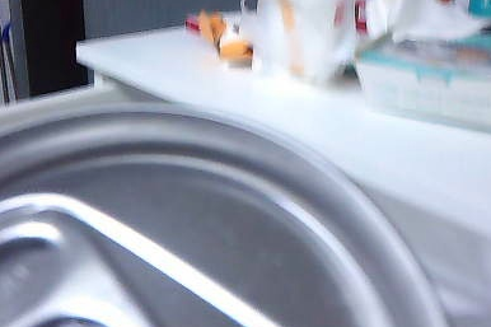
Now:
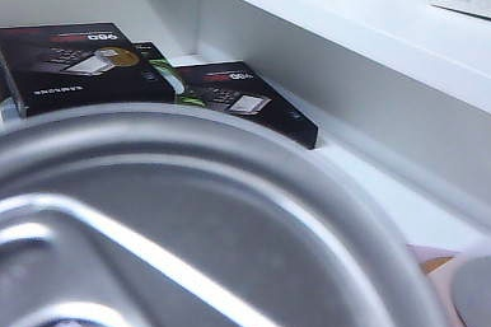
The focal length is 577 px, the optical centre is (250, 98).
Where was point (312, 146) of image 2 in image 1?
hidden
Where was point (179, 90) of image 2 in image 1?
hidden
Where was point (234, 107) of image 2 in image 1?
hidden
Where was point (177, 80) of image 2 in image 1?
hidden
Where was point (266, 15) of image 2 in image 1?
hidden
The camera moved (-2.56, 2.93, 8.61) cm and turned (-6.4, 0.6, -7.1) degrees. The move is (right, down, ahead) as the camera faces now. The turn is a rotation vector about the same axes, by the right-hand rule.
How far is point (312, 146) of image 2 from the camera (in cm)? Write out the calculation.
Same point in image 1: hidden, so can't triangulate
Estimated depth ≈ 49.5 cm
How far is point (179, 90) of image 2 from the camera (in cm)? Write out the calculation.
Same point in image 1: hidden, so can't triangulate
Estimated depth ≈ 44.2 cm
